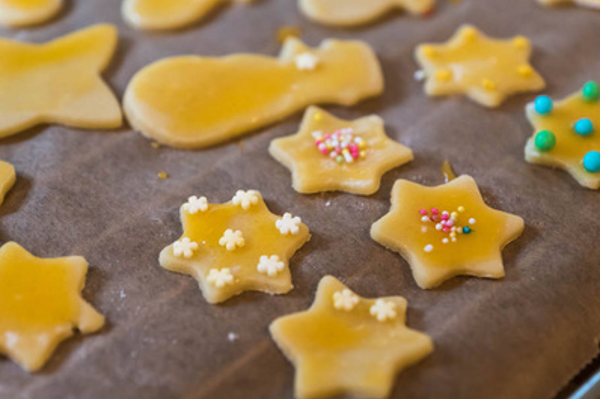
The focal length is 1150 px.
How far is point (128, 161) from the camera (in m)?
0.384
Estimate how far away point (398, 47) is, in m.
0.428
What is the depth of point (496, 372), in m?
0.329
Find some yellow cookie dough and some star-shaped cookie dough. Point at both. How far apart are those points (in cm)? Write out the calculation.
Yellow cookie dough: at (244, 89), depth ≈ 40.3 cm
Star-shaped cookie dough: at (38, 85), depth ≈ 40.0 cm
Gap across the image ≈ 7.2 cm
Depth gap = 40.3 - 40.0 = 0.3 cm
Straight-line distance = sqrt(gap across the image^2 + depth gap^2) = sqrt(7.2^2 + 0.3^2) = 7.2 cm
